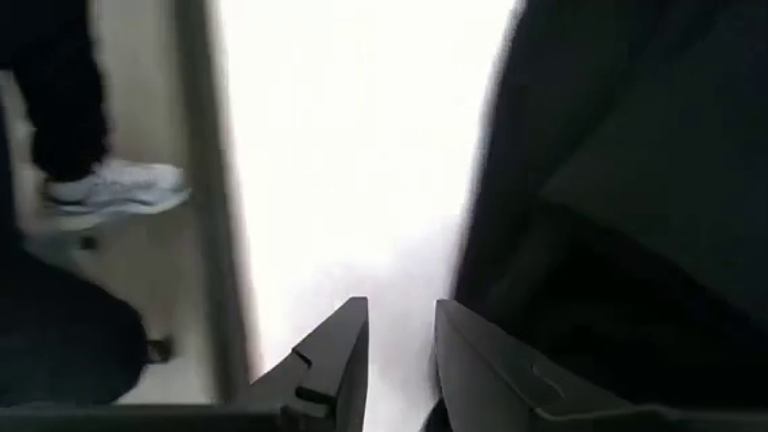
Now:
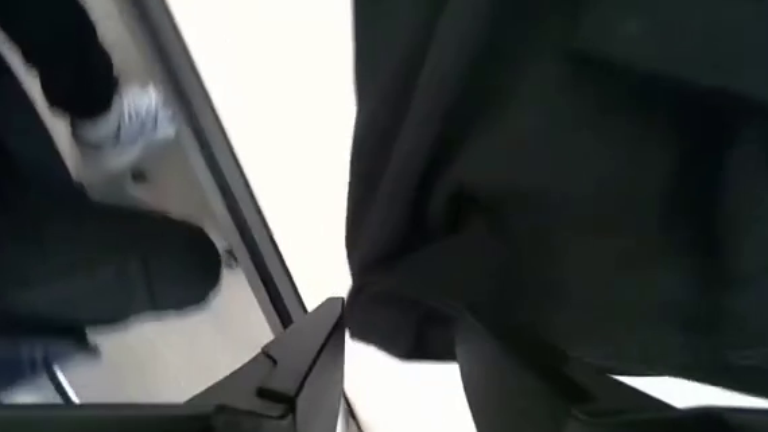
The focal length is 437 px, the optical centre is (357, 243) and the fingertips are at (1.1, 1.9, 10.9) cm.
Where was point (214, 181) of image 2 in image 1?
[204, 266]
